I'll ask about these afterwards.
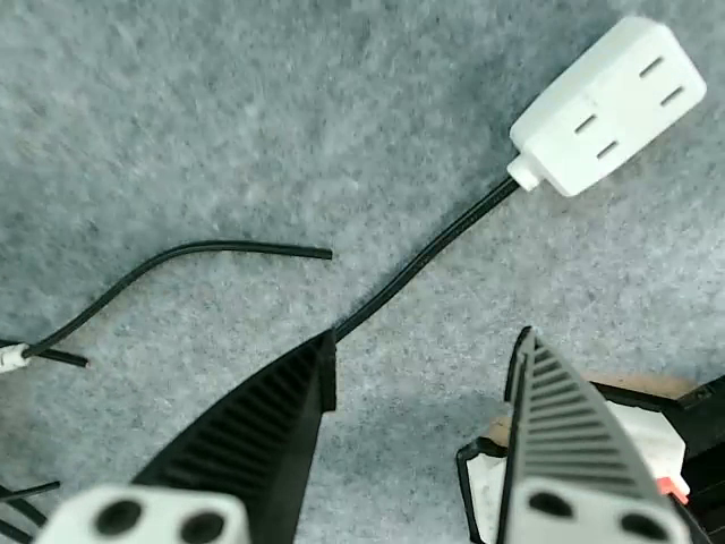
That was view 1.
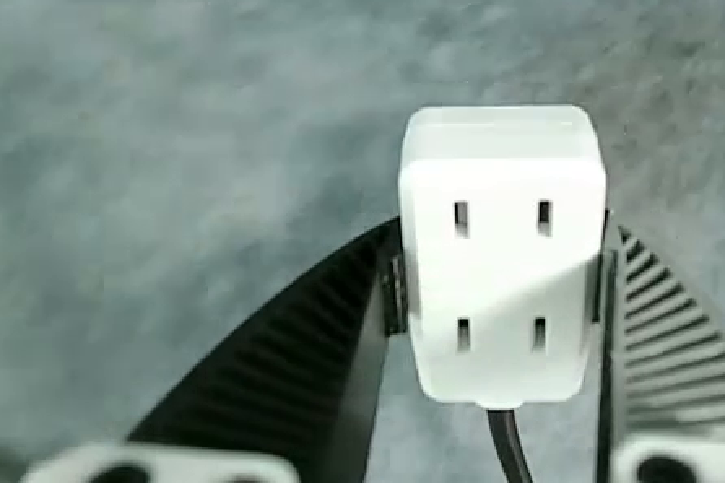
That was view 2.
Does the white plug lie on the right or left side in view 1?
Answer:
right
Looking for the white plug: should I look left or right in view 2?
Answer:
right
